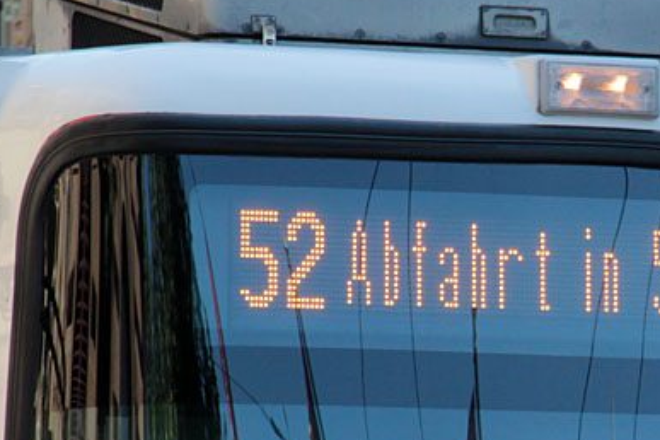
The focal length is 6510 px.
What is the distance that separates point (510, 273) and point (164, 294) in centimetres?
67

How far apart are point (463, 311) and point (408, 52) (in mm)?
1502

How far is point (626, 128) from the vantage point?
12.2 meters

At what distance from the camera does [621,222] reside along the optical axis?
1198 centimetres

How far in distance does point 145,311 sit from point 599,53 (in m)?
2.66

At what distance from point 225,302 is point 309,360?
0.18 m

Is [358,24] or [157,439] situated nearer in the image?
[157,439]

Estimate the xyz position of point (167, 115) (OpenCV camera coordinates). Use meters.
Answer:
(-0.29, -0.19, 11.82)

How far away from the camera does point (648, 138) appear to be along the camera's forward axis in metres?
12.2

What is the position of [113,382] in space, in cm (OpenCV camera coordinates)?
(-38, 29, 1151)

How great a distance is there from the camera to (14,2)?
51234 mm

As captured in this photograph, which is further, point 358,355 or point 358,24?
point 358,24

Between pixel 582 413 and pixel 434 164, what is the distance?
0.58m

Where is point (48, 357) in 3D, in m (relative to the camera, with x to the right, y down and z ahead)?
(-0.50, 0.25, 11.66)

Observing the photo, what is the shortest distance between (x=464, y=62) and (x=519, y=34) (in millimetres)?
1495

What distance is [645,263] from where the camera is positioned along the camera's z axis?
11.9 meters

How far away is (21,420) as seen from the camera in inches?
459

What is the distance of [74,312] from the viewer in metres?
11.7

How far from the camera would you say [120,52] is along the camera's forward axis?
1206 centimetres

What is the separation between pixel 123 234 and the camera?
38.3 ft

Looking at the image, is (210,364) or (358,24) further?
(358,24)
